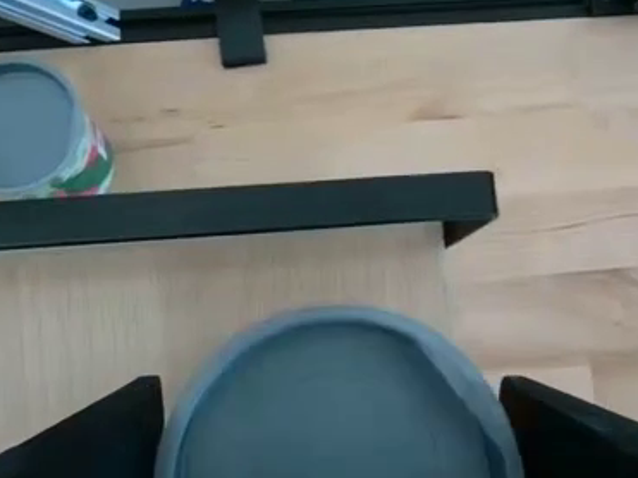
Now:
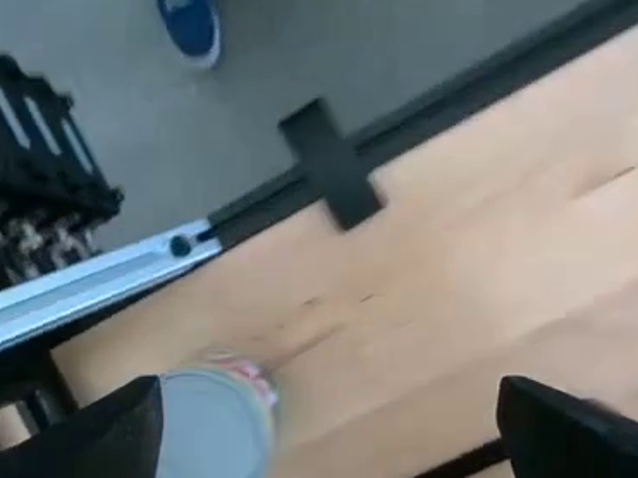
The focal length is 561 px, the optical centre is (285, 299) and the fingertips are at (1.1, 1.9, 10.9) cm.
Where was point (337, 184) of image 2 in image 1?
[234, 33]
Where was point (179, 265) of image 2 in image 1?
[81, 25]
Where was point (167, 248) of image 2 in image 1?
[76, 5]
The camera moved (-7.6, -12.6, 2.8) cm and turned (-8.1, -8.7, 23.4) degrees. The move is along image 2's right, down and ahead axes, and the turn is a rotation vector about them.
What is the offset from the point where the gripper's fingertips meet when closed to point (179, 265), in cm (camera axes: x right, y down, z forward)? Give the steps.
In image 1: (81, 25)
Lens distortion: small
With the camera's turn undone = (81, 25) rotated by (8.1, 8.7, -23.4) degrees = (53, 32)
Parallax in y = 32 − 265 = -233 px
Pixels from centre = 32 − 299 = -267 px
Depth = (focal length × move down − pixels from centre × move ahead) / parallax = (561 × (-12.6) − (-267) × 2.8) / (-233) = (-7068.6 − (-747.6)) / (-233) = -6321 / (-233) = 27.1 cm
Right of the camera = (x − centre x) × depth / focal length = (179 − 285) × 27.1 / 561 = -5.1 cm
Down from the camera = (y − centre y) × depth / focal length = (265 − 299) × 27.1 / 561 = -1.6 cm
From the fingertips = (right, down, depth) − fingertips = (-5.1, -1.6, 27.1) − (1.1, 1.9, 10.9) = (-6.2, -3.5, 16.2) cm
Would closing now pinch that exact spot? no
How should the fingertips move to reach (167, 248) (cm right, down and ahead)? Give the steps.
In image 1: (76, 5)
Lens distortion: small
With the camera's turn undone = (76, 5) rotated by (8.1, 8.7, -23.4) degrees = (40, 15)
Parallax in y = 15 − 248 = -233 px
Pixels from centre = 15 − 299 = -284 px
Depth = (focal length × move down − pixels from centre × move ahead) / parallax = (561 × (-12.6) − (-284) × 2.8) / (-233) = (-7068.6 − (-795.2)) / (-233) = -6273.4 / (-233) = 26.9 cm
Right of the camera = (x − centre x) × depth / focal length = (167 − 285) × 26.9 / 561 = -5.7 cm
Down from the camera = (y − centre y) × depth / focal length = (248 − 299) × 26.9 / 561 = -2.4 cm
From the fingertips = (right, down, depth) − fingertips = (-5.7, -2.4, 26.9) − (1.1, 1.9, 10.9) = (-6.8, -4.3, 16.0) cm
Would closing now pinch that exact spot? no
